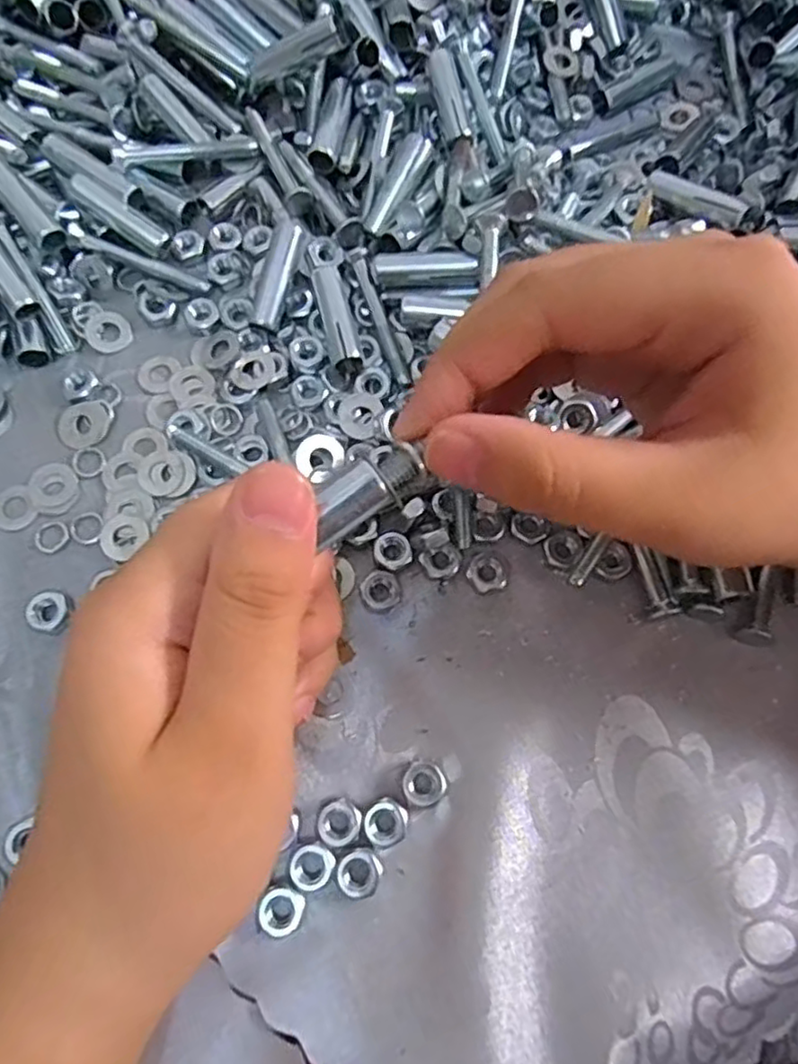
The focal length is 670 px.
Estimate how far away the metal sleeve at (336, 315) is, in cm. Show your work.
Edge pixels: (323, 267), (351, 378)
Real span ≈ 4.2 cm
Span in the image = √((351 - 323)² + (378 - 267)²) = 114 px
Depth = focal length × real span / span in the image = 670 × 4.2 / 114 = 24.7 cm
